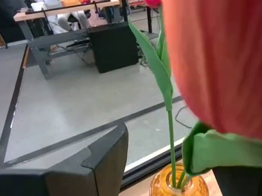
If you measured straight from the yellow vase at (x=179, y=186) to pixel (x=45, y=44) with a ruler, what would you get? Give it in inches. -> 111in.
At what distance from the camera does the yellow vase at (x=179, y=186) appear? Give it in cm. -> 21cm.
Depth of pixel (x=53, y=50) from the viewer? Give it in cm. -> 292cm.
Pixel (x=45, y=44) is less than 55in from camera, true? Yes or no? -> No.
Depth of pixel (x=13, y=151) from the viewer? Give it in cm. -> 167cm.
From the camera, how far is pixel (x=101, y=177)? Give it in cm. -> 7cm.
